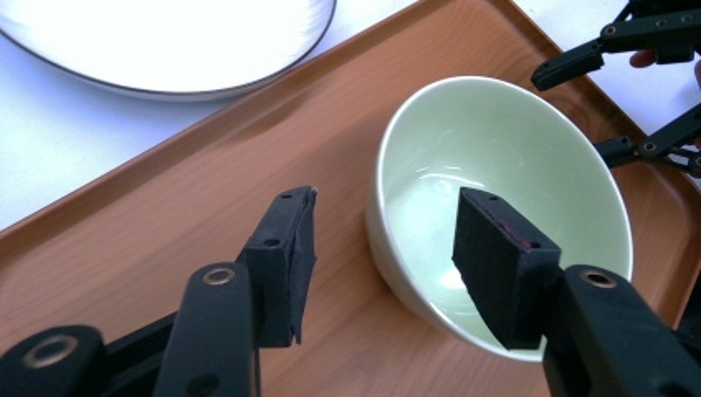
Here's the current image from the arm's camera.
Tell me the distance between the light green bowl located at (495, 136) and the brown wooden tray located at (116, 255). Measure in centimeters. ~19.4 centimetres
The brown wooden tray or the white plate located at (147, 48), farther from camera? the white plate
